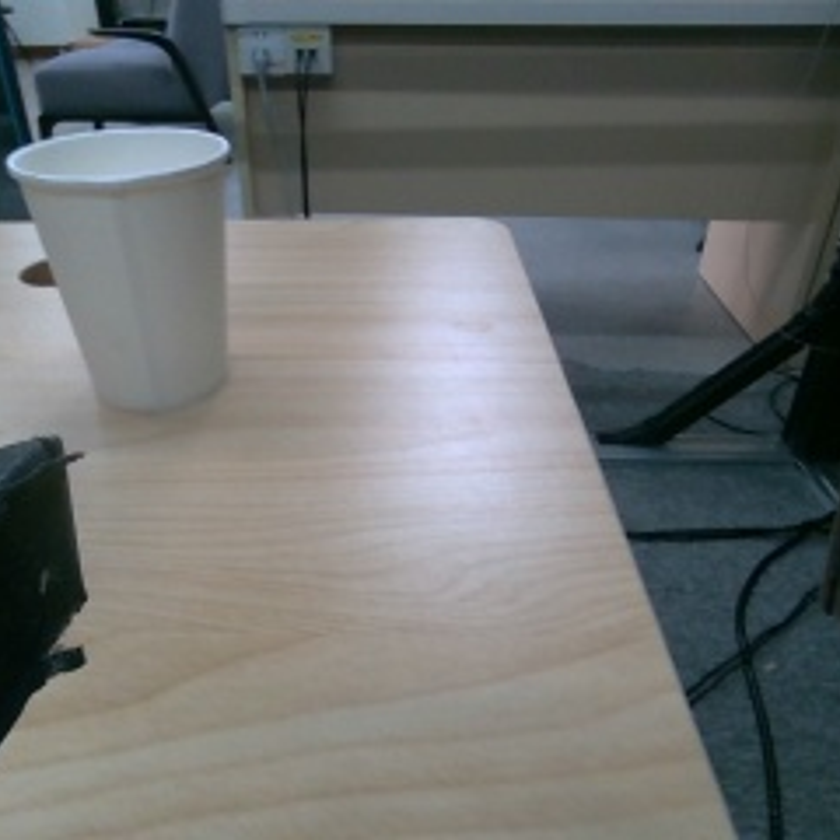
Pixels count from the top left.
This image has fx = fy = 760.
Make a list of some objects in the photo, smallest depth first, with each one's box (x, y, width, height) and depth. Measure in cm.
white paper cup: [7, 130, 221, 283]; 24.3 cm
black cable: [735, 514, 98, 326]; 87.4 cm
black cable: [686, 588, 133, 119]; 98.9 cm
white power outlet: [238, 24, 94, 53]; 138.9 cm
gray office chair: [35, 0, 193, 136]; 311.8 cm

